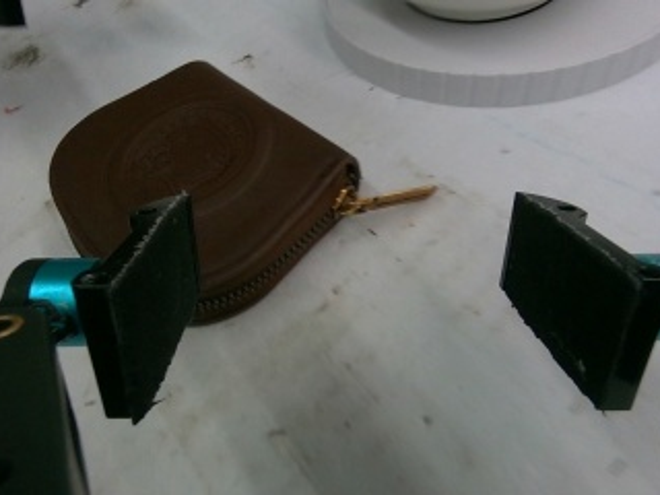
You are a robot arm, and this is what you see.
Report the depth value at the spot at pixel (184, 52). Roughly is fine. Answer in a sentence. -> The z-distance from the camera to the spot at pixel (184, 52) is 24 centimetres.
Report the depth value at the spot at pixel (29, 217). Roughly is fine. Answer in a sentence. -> The z-distance from the camera to the spot at pixel (29, 217) is 19 centimetres.
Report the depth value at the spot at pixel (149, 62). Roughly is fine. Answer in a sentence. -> The z-distance from the camera to the spot at pixel (149, 62) is 24 centimetres.
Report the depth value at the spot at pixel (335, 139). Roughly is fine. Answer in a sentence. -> The z-distance from the camera to the spot at pixel (335, 139) is 19 centimetres.
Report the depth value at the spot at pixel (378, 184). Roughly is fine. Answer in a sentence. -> The z-distance from the camera to the spot at pixel (378, 184) is 17 centimetres.
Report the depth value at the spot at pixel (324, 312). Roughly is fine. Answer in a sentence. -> The z-distance from the camera to the spot at pixel (324, 312) is 14 centimetres.
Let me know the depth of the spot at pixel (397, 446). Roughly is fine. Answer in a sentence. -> Relative to the camera, the spot at pixel (397, 446) sits at a depth of 12 centimetres.
